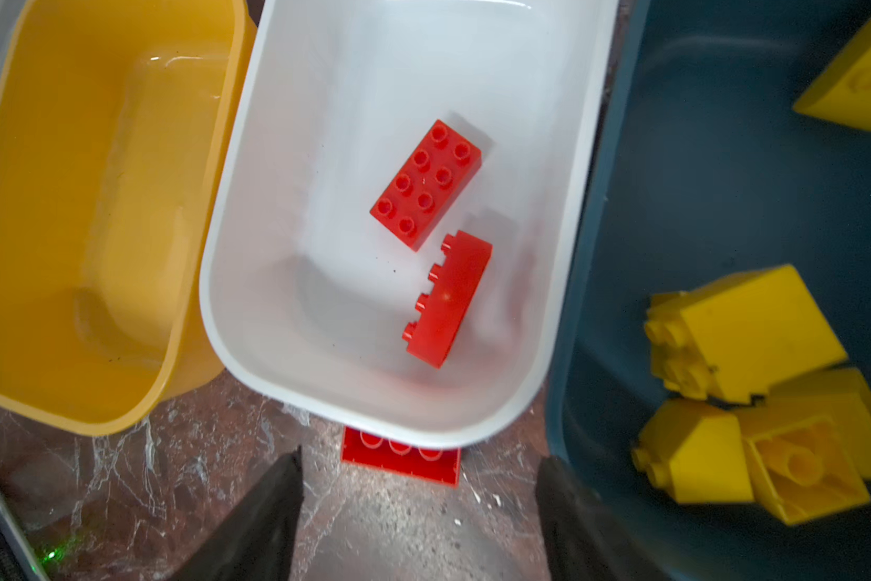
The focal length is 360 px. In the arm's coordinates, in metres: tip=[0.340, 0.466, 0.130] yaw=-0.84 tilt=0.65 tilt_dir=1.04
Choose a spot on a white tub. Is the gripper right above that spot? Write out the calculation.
White tub: pixel (306, 113)
Going straight down, the gripper lands at: (440, 419)
Gap right in the image ≈ -0.083 m
Gap up in the image ≈ 0.152 m
Image right, in the arm's axes = (cos(yaw), sin(yaw)) = (cos(-0.84), sin(-0.84)) = (0.667, -0.745)
Image up, in the arm's axes = (-sin(yaw), cos(yaw)) = (0.745, 0.667)
Move = gap right × image right + gap up × image up = -0.083 × (0.667, -0.745) + 0.152 × (0.745, 0.667) = (0.058, 0.163) m
Goal = tip + move = (0.340, 0.466) + (0.058, 0.163) = (0.398, 0.629) m
Length of the move = √(0.058² + 0.163²) = 0.173 m
Lined up (within 0.02 m)? 0.173 ≥ 0.02, so no
